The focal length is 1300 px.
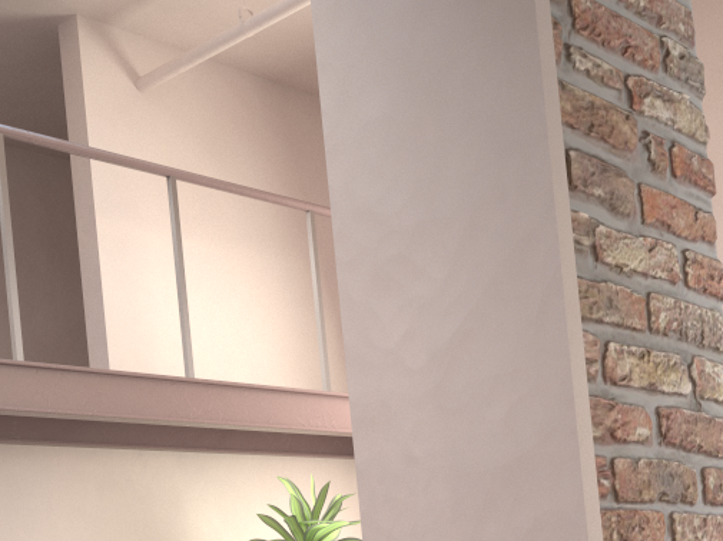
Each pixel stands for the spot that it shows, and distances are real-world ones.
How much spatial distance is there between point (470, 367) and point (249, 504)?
5445 millimetres

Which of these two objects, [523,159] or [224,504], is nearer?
[523,159]

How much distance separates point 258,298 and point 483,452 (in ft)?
19.5

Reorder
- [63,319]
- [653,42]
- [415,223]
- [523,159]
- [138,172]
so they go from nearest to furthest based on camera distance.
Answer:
[523,159], [415,223], [653,42], [138,172], [63,319]

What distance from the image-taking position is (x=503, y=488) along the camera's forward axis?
5.48 ft

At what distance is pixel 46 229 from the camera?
881 cm

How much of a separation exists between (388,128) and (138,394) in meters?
4.09

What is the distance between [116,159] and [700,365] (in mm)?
4493

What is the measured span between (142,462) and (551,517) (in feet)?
17.0

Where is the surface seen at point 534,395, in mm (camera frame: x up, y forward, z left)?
(-155, 1658, -220)

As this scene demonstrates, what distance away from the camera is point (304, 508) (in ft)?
21.3

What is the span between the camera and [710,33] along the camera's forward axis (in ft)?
22.3

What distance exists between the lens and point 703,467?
72.4 inches

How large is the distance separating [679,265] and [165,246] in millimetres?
5511

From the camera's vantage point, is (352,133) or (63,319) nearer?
(352,133)

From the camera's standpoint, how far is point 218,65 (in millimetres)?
7846

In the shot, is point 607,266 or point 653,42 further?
point 653,42

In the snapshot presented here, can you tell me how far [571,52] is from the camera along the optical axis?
1.80 m

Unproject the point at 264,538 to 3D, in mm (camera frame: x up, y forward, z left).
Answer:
(-1439, 7022, 542)

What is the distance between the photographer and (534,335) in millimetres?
1672

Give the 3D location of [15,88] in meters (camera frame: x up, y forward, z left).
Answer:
(0.97, 7.98, 1.94)

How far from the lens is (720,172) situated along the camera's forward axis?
6.64 metres

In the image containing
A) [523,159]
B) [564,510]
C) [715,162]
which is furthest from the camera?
[715,162]
